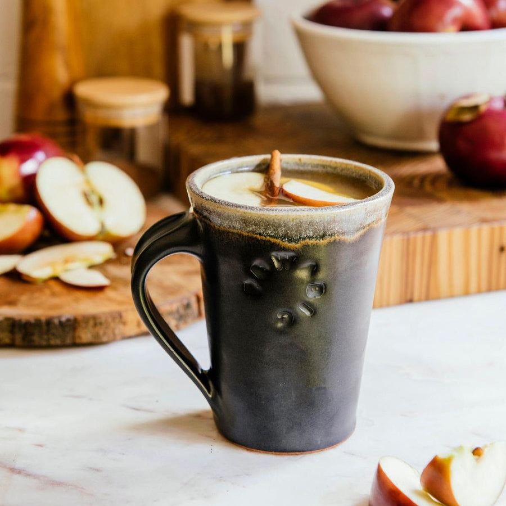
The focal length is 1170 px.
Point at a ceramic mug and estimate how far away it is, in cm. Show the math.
Location: (275, 305)
Opposite edges: (266, 157), (282, 451)
Size in pixels = sqrt((282 - 266)^2 + (451 - 157)^2) = 294 px
Physical size ≈ 13.9 cm
Distance from the camera = focal length * physical size / size in pixels = 1170 * 13.9 / 294 = 55.3 cm
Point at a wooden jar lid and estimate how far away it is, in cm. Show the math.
Location: (120, 100)
Opposite edges: (77, 100), (164, 100)
Size in pixels = 164 - 77 = 87 px
Physical size ≈ 6.3 cm
Distance from the camera = focal length * physical size / size in pixels = 1170 * 6.3 / 87 = 84.7 cm
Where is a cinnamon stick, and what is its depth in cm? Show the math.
Location: (274, 175)
Opposite edges: (271, 198), (276, 149)
Size in pixels = sqrt((276 - 271)^2 + (198 - 149)^2) = 49 px
Physical size ≈ 2.4 cm
Distance from the camera = focal length * physical size / size in pixels = 1170 * 2.4 / 49 = 57.3 cm
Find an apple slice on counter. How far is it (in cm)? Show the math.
Location: (89, 199)
Opposite edges: (35, 180), (144, 220)
Size in pixels = sqrt((144 - 35)^2 + (220 - 180)^2) = 116 px
Physical size ≈ 7.4 cm
Distance from the camera = focal length * physical size / size in pixels = 1170 * 7.4 / 116 = 74.6 cm
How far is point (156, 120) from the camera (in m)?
0.871
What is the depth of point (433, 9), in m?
0.789
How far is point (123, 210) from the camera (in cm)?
75.7
